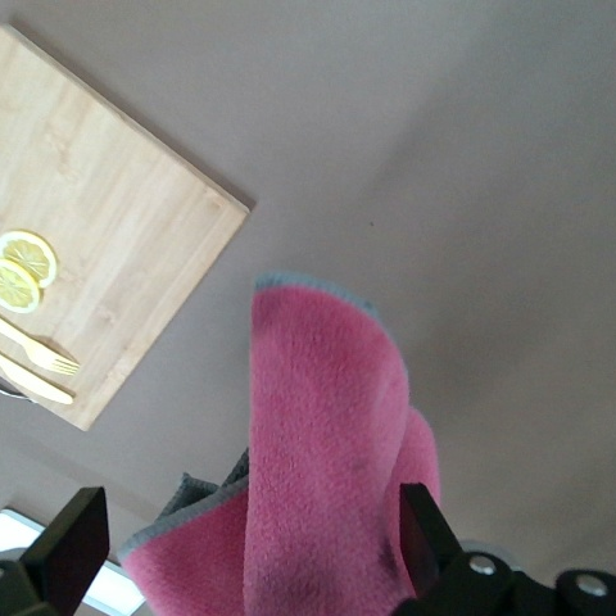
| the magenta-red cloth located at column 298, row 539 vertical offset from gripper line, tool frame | down: 0.7 centimetres |
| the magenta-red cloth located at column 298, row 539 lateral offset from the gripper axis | right: 1.4 centimetres |
